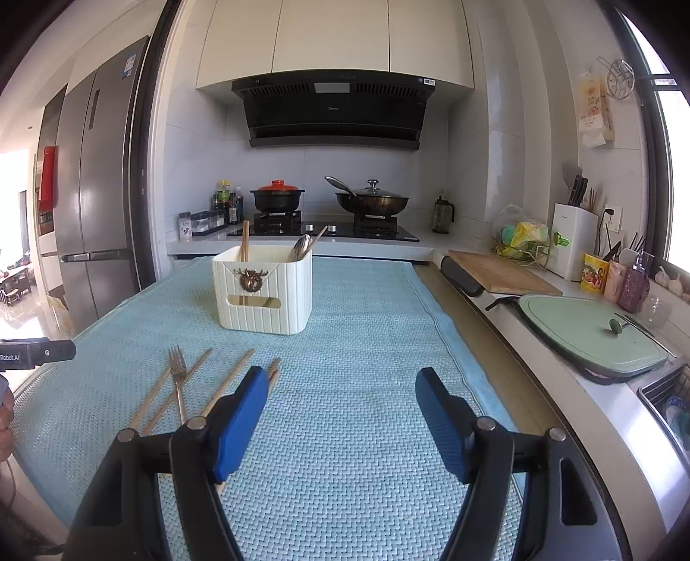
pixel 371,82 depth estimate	82.8cm.
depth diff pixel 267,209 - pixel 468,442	102.6cm.
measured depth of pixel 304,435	25.0cm.
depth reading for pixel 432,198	132.0cm.
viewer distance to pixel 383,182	131.4cm.
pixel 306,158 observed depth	127.8cm.
